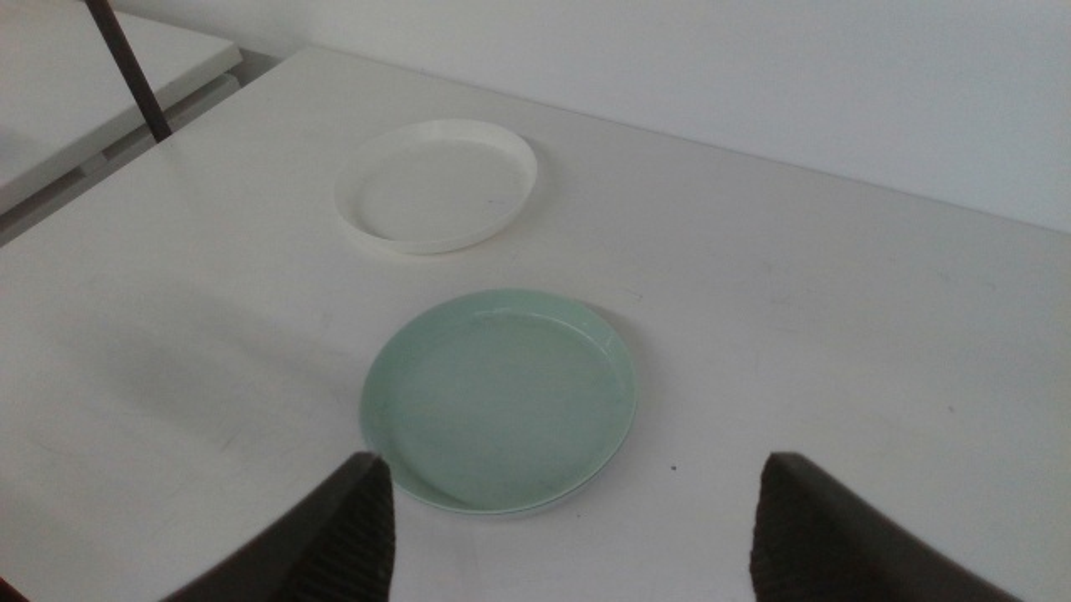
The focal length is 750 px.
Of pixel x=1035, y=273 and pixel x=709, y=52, pixel x=1035, y=273 is lower.
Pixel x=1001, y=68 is 0.110 m above the table.
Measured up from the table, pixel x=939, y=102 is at 0.076 m.
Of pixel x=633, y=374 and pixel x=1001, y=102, pixel x=1001, y=102 is higher.
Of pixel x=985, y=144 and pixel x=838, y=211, pixel x=985, y=144 is higher.
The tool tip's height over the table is 0.304 m.
